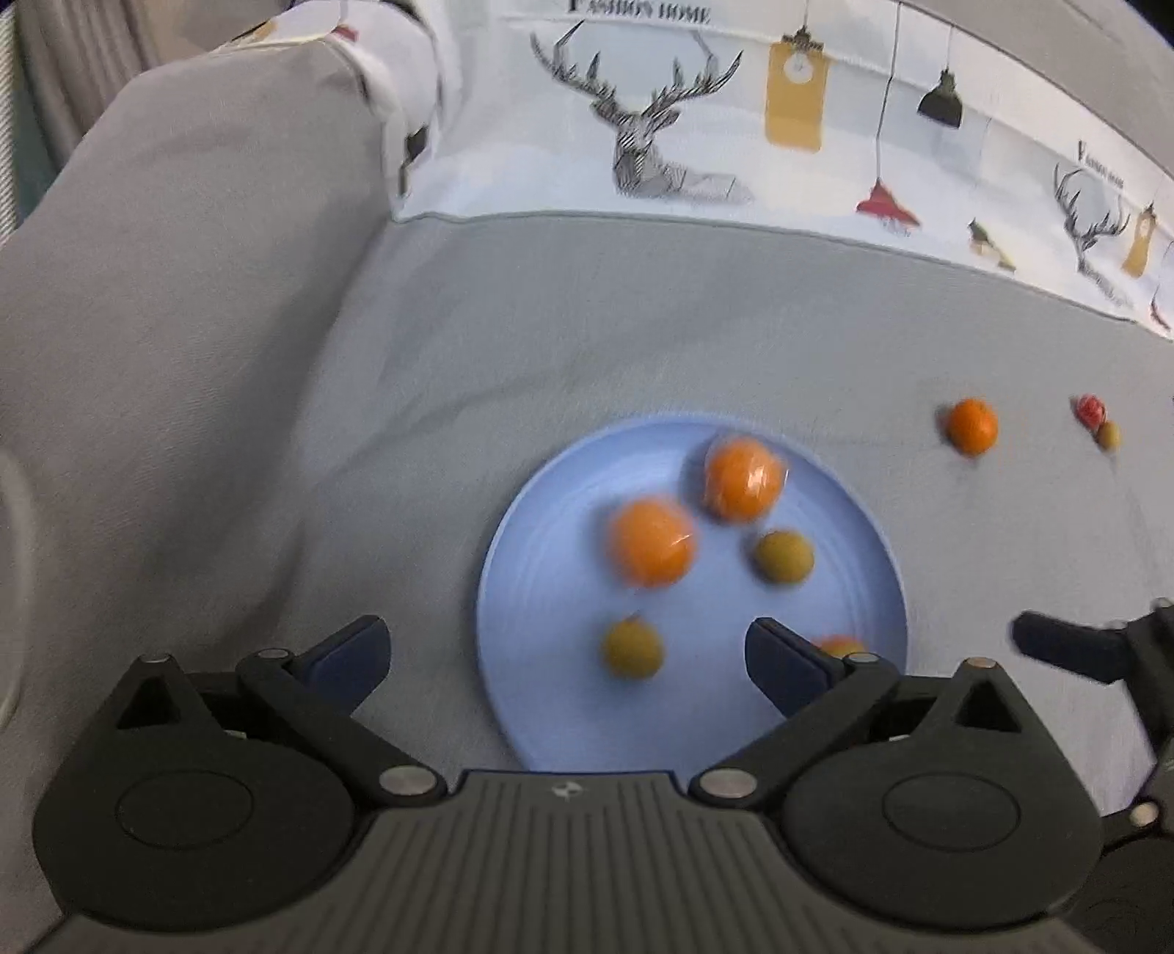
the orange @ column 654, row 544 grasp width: 3.8 centimeters.
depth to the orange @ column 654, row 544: 23.5 centimeters.
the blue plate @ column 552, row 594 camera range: 23.6 centimeters.
